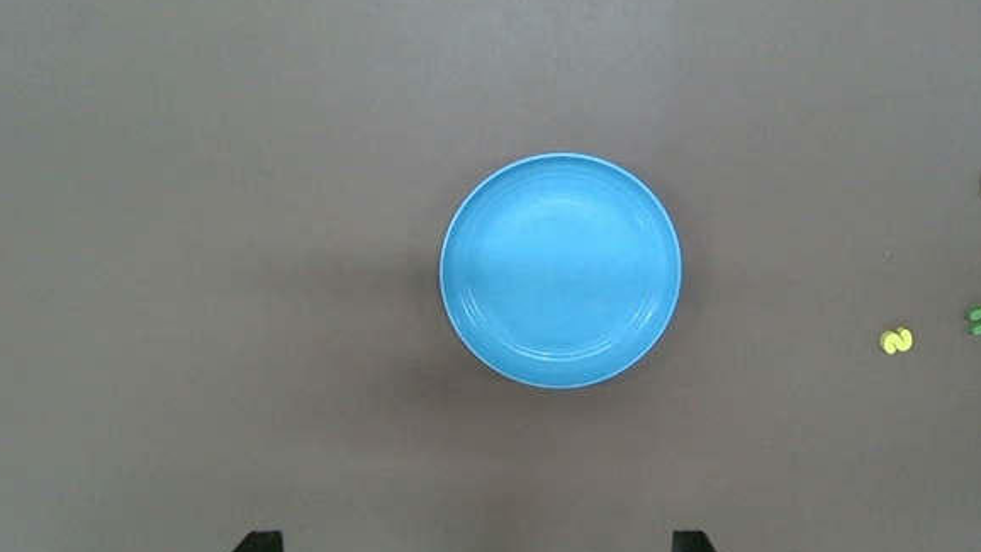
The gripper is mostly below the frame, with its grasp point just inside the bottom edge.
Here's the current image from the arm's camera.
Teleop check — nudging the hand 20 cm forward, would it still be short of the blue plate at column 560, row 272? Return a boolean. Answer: true
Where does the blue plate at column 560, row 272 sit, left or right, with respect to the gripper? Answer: right
